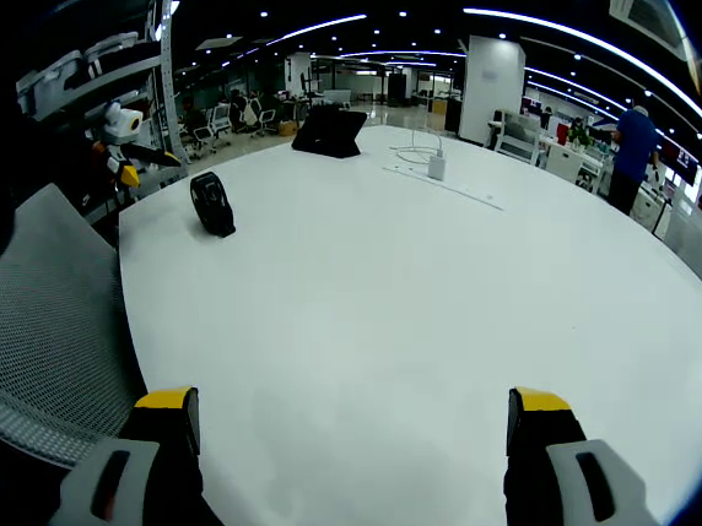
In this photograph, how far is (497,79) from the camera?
361.0cm

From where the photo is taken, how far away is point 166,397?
0.08 metres

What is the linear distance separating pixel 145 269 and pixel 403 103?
6.75 meters

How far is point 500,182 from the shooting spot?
587 mm

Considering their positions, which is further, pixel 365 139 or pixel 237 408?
pixel 365 139

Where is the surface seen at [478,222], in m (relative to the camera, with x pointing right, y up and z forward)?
(0.215, 0.069, 0.402)

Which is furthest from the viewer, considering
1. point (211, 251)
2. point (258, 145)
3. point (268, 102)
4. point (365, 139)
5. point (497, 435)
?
point (268, 102)

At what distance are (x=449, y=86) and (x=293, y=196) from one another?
6157 millimetres

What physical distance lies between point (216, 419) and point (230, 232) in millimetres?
278

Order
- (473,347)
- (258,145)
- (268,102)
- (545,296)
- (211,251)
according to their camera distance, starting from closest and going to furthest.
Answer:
(473,347) < (545,296) < (211,251) < (258,145) < (268,102)

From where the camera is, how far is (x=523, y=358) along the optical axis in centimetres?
20.2

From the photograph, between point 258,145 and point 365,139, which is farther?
point 258,145

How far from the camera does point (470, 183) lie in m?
0.56

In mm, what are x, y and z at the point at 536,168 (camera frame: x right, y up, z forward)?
(740, 380, 795)

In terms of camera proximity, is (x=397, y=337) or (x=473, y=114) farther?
(x=473, y=114)

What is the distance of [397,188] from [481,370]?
0.39 meters

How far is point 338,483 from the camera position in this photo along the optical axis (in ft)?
0.42

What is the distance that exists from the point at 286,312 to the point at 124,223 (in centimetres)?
51.4

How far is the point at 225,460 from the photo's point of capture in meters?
0.13

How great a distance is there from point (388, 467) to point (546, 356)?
0.19m

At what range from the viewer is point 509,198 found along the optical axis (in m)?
0.51

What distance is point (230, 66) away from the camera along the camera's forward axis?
4.60m

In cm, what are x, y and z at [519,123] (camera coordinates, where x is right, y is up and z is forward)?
(191.2, 159.4, 218.2)
